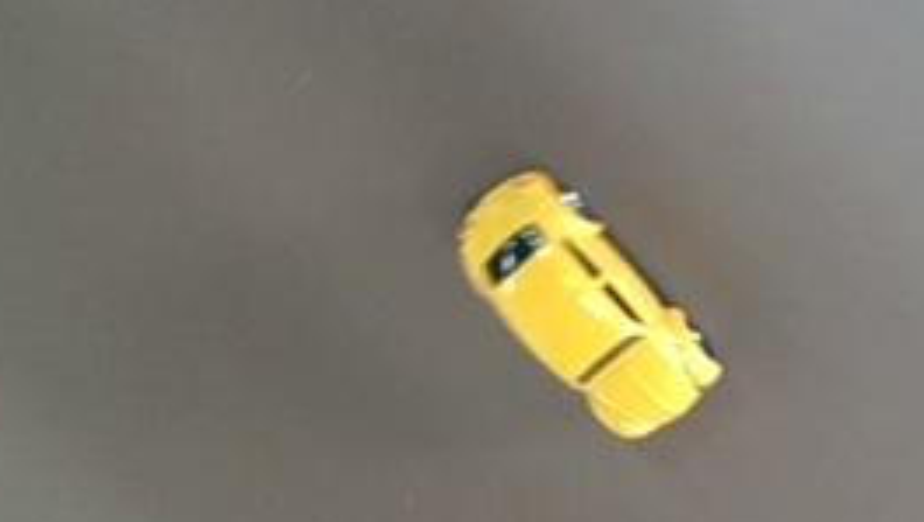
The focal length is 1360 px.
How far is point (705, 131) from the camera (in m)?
0.479
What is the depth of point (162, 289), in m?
0.531
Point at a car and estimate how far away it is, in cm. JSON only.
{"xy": [544, 264], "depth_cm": 46.8}
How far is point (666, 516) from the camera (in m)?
0.530
